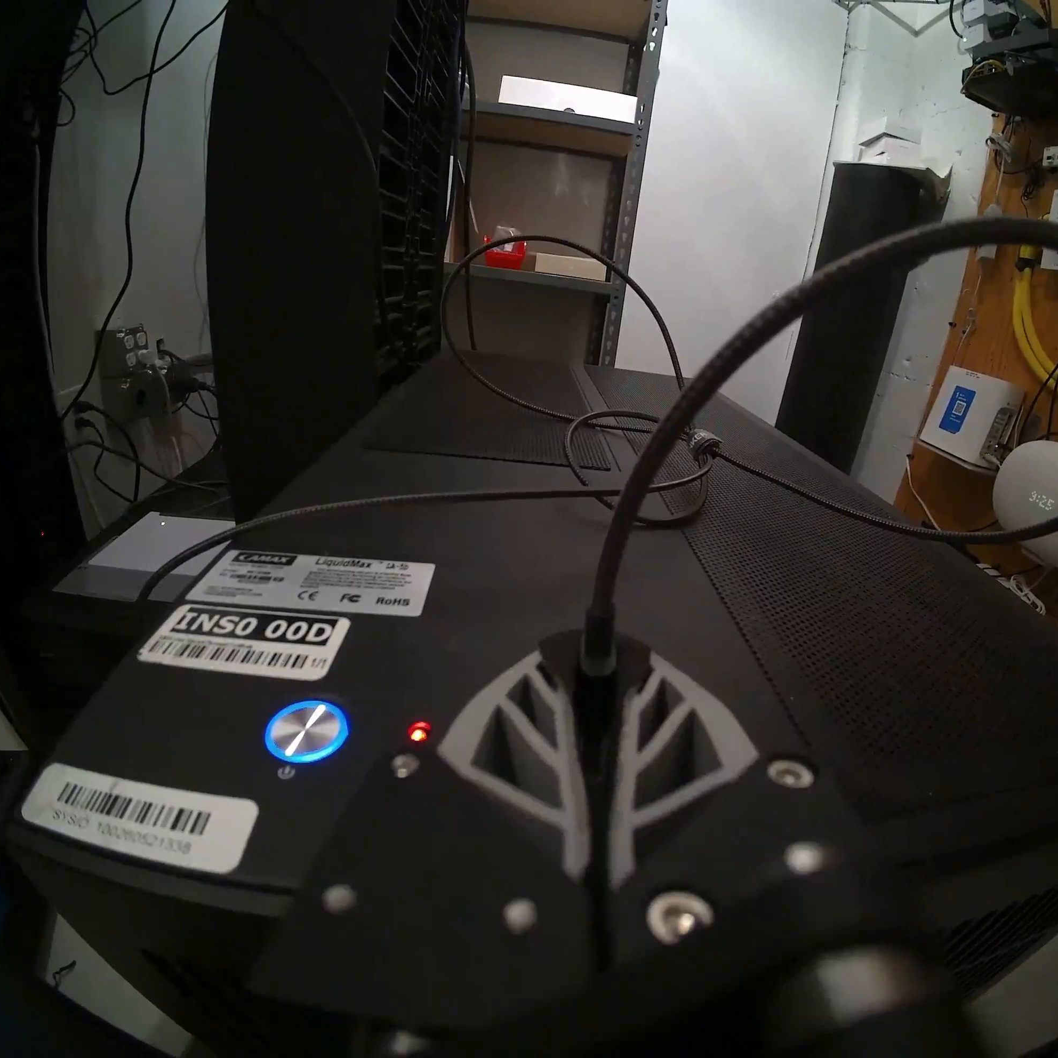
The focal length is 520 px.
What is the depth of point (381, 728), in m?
0.11
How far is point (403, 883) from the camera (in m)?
0.06
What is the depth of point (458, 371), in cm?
48.9
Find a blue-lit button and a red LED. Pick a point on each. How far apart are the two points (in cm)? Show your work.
Blue-lit button: at (304, 731), depth ≈ 10.6 cm
Red LED: at (421, 731), depth ≈ 11.2 cm
Difference in the image plane ≈ 2.5 cm
Depth difference = 11.2 − 10.6 = 0.6 cm
Straight-line distance = √(difference in the image plane² + depth difference²) = √(2.5² + 0.6²) = 2.6 cm
